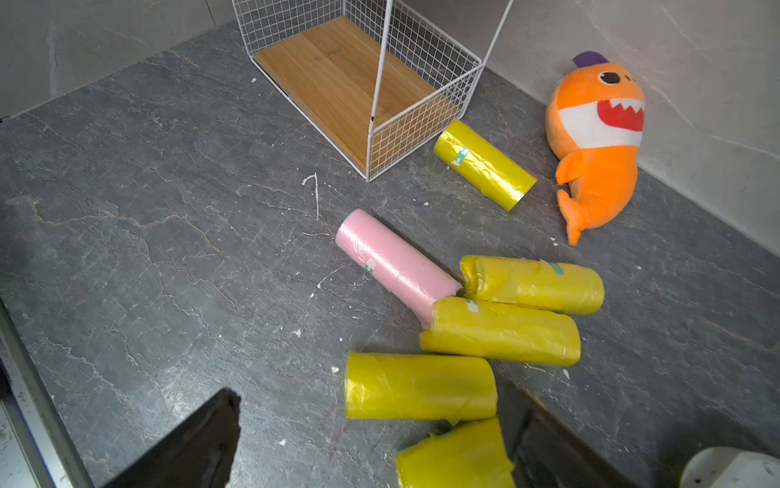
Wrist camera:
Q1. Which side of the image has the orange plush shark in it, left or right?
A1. right

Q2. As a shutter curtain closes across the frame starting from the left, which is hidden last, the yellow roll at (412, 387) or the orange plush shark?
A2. the orange plush shark

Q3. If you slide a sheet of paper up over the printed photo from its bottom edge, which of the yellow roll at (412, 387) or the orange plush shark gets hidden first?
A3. the yellow roll

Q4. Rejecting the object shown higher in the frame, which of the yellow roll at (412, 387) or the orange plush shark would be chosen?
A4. the yellow roll

